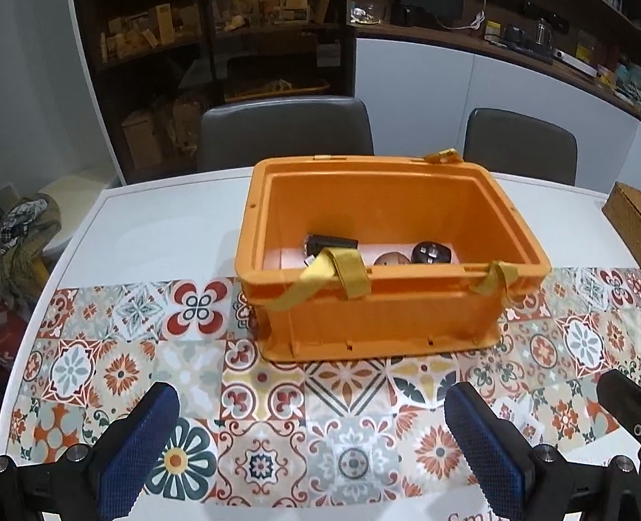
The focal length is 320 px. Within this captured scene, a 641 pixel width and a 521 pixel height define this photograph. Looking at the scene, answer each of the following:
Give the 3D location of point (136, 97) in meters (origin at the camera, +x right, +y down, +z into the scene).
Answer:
(-0.722, -0.675, 1.030)

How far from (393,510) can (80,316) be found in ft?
1.596

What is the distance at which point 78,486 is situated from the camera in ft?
0.151

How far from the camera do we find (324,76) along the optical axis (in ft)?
3.719

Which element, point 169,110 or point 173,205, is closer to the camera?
point 173,205

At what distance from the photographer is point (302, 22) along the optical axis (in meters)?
0.833

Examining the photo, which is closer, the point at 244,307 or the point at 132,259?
the point at 244,307

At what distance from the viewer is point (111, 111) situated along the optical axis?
0.892 meters

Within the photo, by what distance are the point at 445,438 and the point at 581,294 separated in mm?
368

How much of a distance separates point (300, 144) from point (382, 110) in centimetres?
42.1

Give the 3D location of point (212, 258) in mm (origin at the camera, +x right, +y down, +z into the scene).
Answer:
(-160, -4, 463)

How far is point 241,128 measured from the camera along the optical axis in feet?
2.088

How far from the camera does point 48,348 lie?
0.343 metres

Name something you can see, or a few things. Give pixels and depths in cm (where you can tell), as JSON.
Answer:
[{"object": "slick patterned tile-print table runner", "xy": [263, 410], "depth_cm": 30.9}, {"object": "open-topped orange plastic crate", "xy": [390, 262]}]

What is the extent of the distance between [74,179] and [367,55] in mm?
1380

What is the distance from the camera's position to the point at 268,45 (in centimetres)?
125.0

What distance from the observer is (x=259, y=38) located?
49.04 inches

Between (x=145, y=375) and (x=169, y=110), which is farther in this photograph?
(x=169, y=110)
